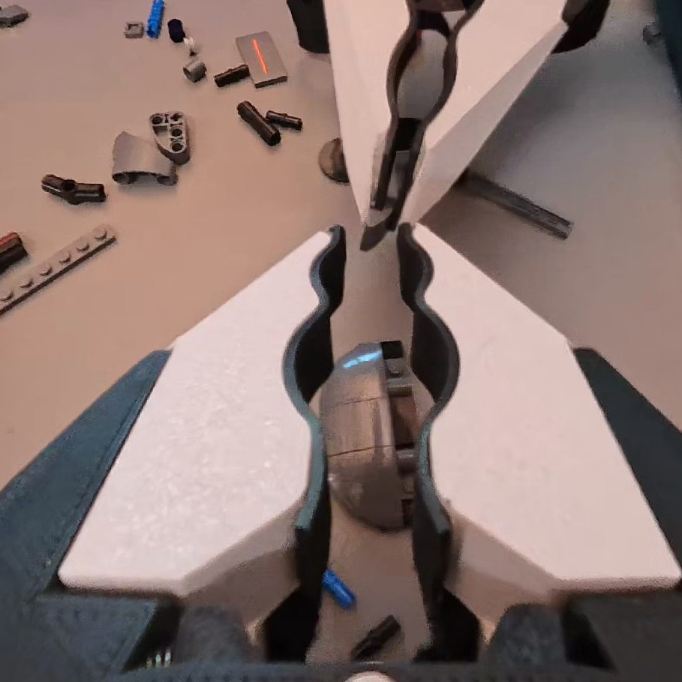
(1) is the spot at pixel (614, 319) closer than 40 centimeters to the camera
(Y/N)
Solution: Y
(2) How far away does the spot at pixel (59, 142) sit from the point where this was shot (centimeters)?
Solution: Looks like 26.5 centimeters.
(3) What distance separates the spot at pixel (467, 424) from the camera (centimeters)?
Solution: 8.1 centimeters from the camera.
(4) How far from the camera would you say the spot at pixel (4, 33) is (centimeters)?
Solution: Roughly 29.0 centimeters from the viewpoint.
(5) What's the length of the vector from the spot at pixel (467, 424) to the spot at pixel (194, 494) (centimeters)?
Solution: I get 3.6 centimeters.
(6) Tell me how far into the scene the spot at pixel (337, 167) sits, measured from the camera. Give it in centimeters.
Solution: 25.5 centimeters.
